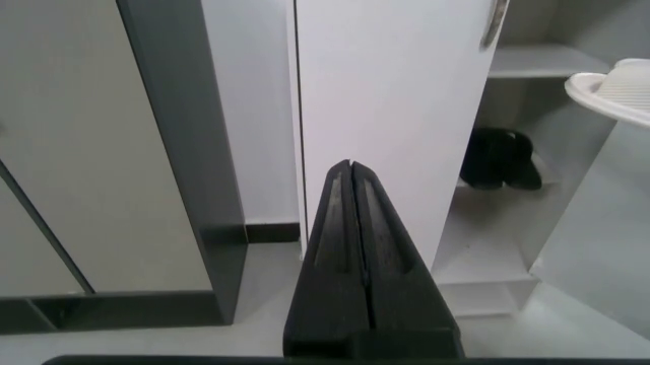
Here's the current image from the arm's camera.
Query: Could you check which is nearer to the camera, the point at column 601, row 211 or the dark cabinet @ column 169, row 133? Reply in plain English.
Result: Should be the dark cabinet @ column 169, row 133.
Query: Could you check which is nearer to the camera, the point at column 219, row 117 or the white slipper @ column 614, row 92? Reply in plain English.
Result: Should be the white slipper @ column 614, row 92.
Query: Could you check which is nearer to the camera, the point at column 199, row 203 or the point at column 513, row 76? Reply in plain English.
Result: Should be the point at column 513, row 76.
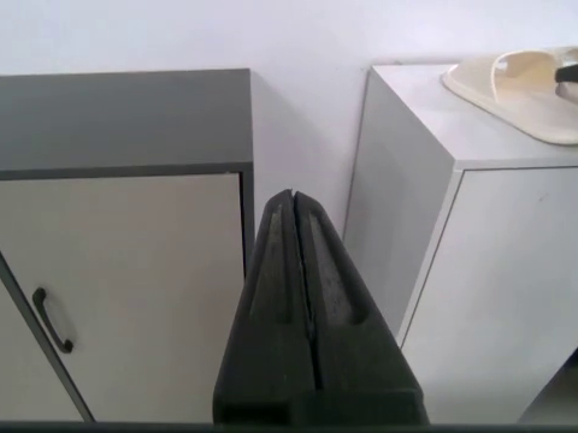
Query: Could you check which is nearer to the camera, the dark-topped cabinet @ column 106, row 288 or the point at column 283, row 95? Reply in plain English.
Result: Should be the dark-topped cabinet @ column 106, row 288.
Query: Could you check which is nearer to the camera, the white cabinet @ column 502, row 239 or the cream slippers @ column 529, row 87? Reply in plain English.
Result: Should be the white cabinet.
Query: Could you check which is nearer to the camera, the point at column 523, row 132 or the point at column 281, row 182? Reply in plain English.
Result: Should be the point at column 523, row 132.
